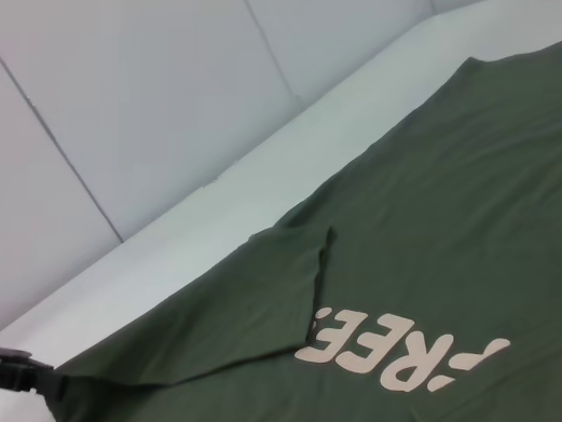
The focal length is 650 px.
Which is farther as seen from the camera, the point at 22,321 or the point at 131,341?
the point at 22,321

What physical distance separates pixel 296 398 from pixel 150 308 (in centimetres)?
30.1

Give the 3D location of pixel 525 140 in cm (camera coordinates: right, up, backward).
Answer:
(22.5, 6.4, -59.4)

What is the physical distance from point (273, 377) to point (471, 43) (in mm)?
708

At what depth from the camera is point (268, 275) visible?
23.58 inches

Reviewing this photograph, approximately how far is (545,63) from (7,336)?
2.385ft

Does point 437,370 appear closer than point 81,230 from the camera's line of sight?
Yes

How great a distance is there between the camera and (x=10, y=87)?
885 millimetres

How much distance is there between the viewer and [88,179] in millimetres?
948

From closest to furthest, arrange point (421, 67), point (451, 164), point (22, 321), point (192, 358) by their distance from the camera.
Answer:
point (192, 358)
point (451, 164)
point (22, 321)
point (421, 67)

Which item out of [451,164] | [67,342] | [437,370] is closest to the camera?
[437,370]

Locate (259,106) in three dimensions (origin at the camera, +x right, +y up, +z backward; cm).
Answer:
(-3.6, 17.6, -110.5)

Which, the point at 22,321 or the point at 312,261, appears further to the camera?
the point at 22,321

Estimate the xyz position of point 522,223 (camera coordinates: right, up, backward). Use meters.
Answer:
(0.176, -0.009, -0.470)

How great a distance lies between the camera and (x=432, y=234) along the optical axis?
52.0 cm

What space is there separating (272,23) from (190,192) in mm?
326

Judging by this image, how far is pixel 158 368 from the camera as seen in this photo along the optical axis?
543 mm

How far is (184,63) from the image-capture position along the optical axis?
1026mm

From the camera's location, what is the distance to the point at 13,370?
0.52 m

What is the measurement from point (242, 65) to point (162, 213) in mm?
279

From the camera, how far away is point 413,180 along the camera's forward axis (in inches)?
24.99

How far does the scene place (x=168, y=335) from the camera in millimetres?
564

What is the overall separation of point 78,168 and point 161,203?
0.13 m
